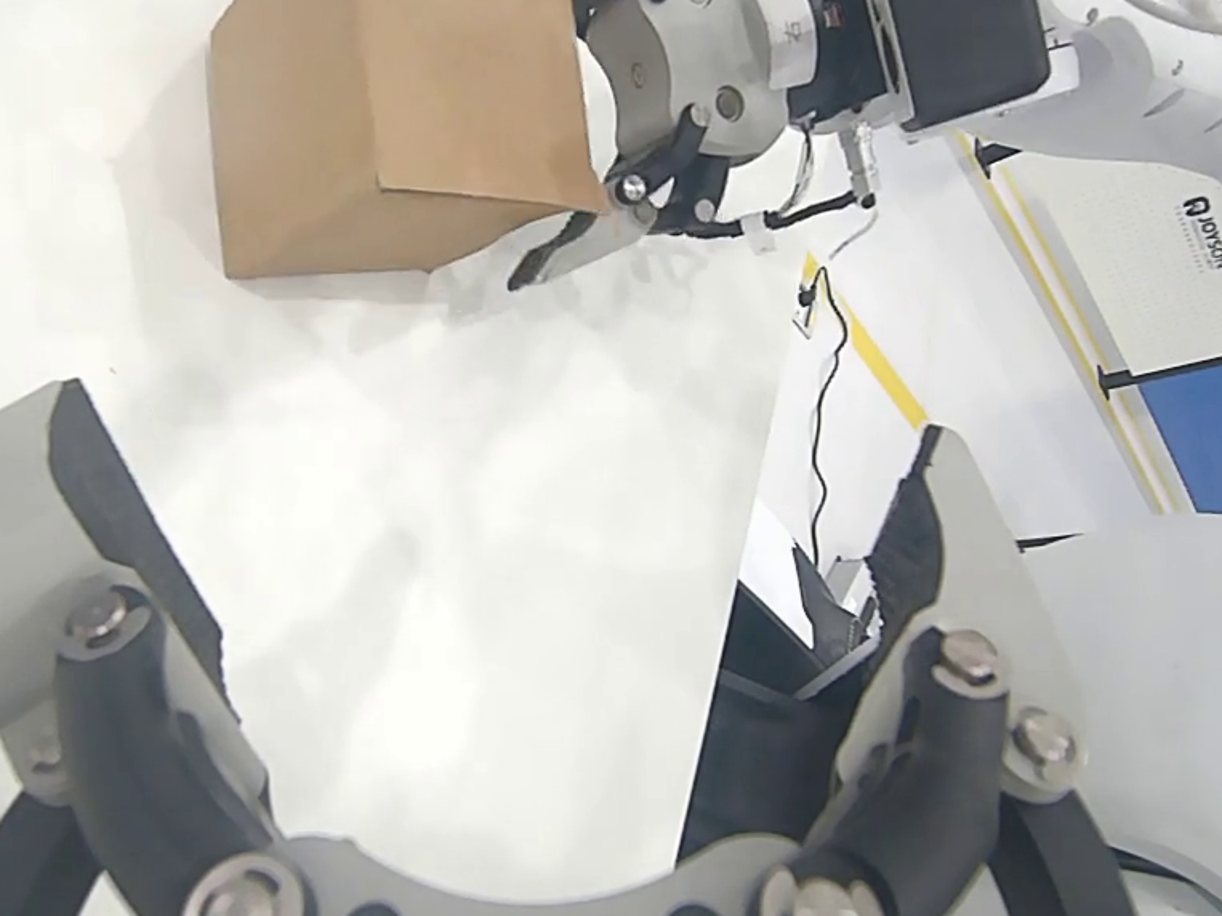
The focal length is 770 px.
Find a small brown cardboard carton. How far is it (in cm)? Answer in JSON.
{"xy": [393, 87], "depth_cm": 17.6}
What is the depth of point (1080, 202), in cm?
300.8
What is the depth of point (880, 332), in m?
2.032
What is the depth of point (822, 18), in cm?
26.5
